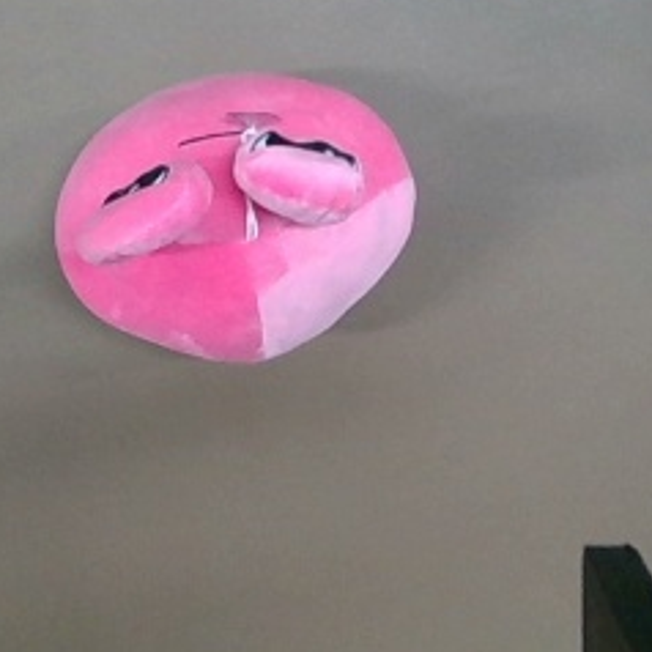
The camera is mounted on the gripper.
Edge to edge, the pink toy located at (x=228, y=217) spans 165 mm.
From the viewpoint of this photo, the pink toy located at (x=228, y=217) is 478 mm away.
